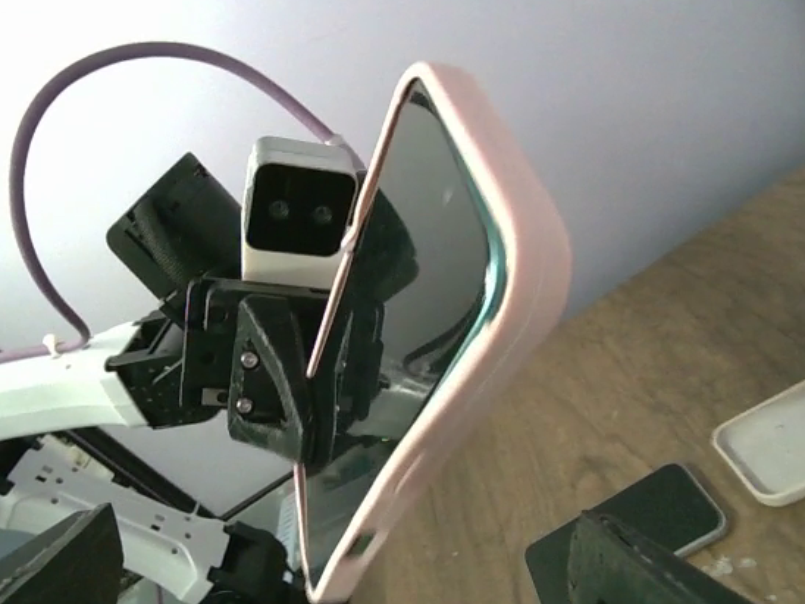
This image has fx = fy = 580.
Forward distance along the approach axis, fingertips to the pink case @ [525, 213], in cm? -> Approx. 2.0 centimetres.
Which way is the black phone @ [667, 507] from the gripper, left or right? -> Right.
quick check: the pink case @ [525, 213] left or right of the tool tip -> Right.
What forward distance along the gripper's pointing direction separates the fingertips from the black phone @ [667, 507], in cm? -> Approx. 26.2 centimetres.
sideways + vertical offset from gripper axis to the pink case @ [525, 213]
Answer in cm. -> Right 2.7 centimetres, up 5.1 centimetres.
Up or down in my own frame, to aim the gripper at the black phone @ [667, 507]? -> Down.
